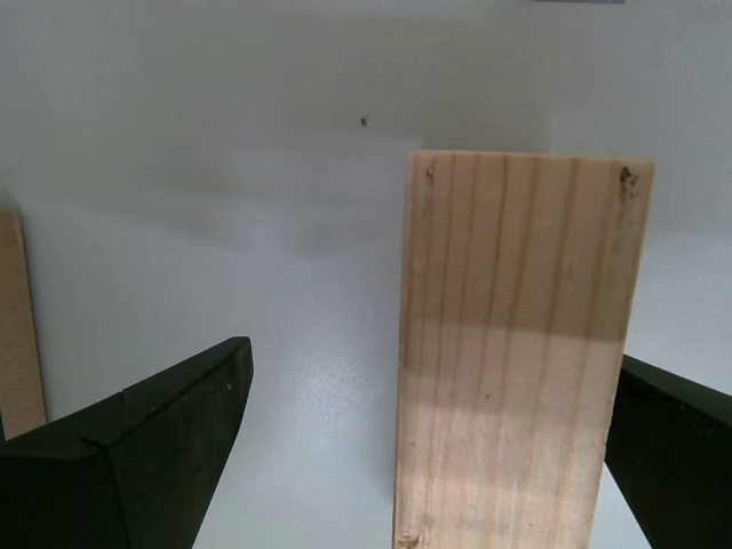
[INFO] the spot at pixel (591, 47) z-depth: 0.110 m
[INFO] the spot at pixel (657, 143) distance from viewpoint: 0.114 m
[INFO] the spot at pixel (214, 454) z-depth: 0.087 m
[INFO] the spot at pixel (582, 367) ↔ the spot at pixel (214, 523) distance: 0.157 m
[INFO] the spot at pixel (125, 297) distance from the spot at pixel (291, 336): 0.055 m
[INFO] real distance the spot at pixel (214, 454) to the spot at pixel (657, 143): 0.129 m
[INFO] depth reading for the spot at pixel (125, 297): 0.141 m
[INFO] estimated depth of the spot at pixel (291, 336): 0.140 m
